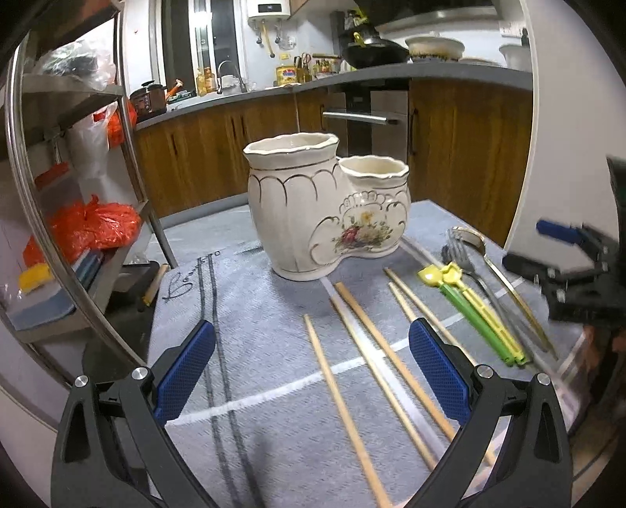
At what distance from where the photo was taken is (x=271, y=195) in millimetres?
189

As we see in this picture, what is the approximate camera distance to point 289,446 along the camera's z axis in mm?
118

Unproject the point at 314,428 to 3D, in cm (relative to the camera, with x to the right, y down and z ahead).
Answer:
(0.3, 11.2, 12.9)

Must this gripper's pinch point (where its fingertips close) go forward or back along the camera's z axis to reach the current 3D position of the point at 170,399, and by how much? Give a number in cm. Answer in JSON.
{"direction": "back", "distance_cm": 7.0}

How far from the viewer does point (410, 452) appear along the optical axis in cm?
10.5

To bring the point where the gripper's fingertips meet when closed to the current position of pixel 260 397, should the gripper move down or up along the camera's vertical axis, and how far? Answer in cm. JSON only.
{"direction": "down", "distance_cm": 6.6}

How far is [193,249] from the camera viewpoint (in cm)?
127.5

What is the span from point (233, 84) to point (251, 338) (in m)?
2.054

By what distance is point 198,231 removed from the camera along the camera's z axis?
1440 mm

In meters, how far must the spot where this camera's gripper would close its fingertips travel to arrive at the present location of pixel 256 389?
0.077

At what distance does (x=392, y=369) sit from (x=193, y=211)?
1695 mm

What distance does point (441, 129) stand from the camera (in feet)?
1.642

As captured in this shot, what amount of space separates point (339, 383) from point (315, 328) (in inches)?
2.15

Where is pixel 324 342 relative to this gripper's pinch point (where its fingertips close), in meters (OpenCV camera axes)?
(0.012, 0.035, 0.055)

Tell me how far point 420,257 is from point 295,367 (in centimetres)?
18.9

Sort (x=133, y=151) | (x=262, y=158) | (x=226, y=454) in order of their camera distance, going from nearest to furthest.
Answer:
(x=226, y=454) → (x=262, y=158) → (x=133, y=151)

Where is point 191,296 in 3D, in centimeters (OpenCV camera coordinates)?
(-12.9, 4.3, 23.7)

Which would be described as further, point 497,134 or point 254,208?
point 497,134

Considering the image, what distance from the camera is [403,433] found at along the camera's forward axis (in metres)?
0.117

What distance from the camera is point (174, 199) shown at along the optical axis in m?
1.445

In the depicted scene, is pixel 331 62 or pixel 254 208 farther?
pixel 331 62

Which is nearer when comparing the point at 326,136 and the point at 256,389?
the point at 256,389

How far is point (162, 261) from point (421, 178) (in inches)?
52.95

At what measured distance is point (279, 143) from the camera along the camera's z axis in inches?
8.83

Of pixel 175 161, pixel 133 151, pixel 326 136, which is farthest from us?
pixel 175 161

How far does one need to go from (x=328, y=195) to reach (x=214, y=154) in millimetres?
1490

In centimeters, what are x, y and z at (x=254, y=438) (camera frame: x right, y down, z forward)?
(-3.6, 12.0, 12.3)
